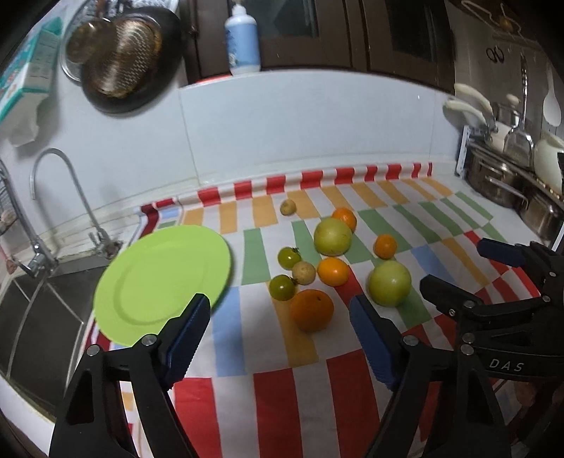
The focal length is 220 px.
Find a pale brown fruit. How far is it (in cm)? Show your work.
Location: (304, 272)
Endpoints: (295, 264), (312, 282)
Span in pixels = √((312 - 295)² + (282 - 264)²) = 25 px
Physical span ≈ 2.9 cm
Depth = focal length · physical span / span in pixels = 220 · 2.9 / 25 = 25.5 cm
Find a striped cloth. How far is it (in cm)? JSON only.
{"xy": [271, 398], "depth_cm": 14.9}
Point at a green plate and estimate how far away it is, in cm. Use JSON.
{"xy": [141, 282], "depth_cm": 26.4}
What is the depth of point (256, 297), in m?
0.239
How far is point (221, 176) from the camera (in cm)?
41.5
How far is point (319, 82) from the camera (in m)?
0.329
